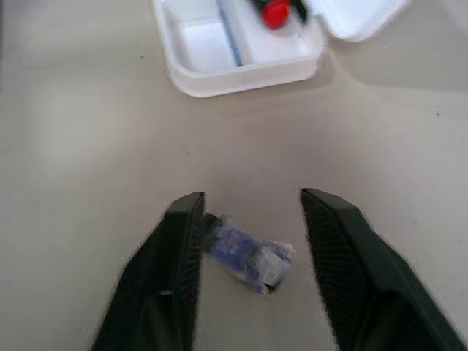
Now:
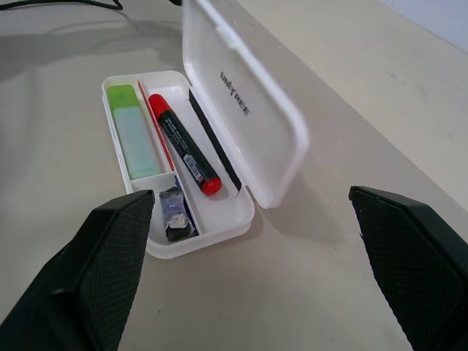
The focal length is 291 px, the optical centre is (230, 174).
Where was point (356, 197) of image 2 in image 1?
on the gripper
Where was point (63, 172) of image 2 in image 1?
out of view
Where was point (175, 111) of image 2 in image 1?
out of view
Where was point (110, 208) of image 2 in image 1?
on the gripper
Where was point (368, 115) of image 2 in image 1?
out of view
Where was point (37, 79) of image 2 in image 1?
out of view
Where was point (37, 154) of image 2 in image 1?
out of view
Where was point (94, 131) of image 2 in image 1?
out of view
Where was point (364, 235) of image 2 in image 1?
on the gripper
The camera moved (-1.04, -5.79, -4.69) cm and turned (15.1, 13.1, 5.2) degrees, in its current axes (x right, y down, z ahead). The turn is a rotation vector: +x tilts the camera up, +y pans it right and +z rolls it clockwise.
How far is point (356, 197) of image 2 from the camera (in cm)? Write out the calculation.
Match in image 1: it moves with the camera, so can't triangulate
Depth by eye ≈ 9.9 cm
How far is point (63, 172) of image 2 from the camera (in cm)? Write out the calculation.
Match in image 1: out of view, so can't triangulate
Depth by eye ≈ 24.1 cm
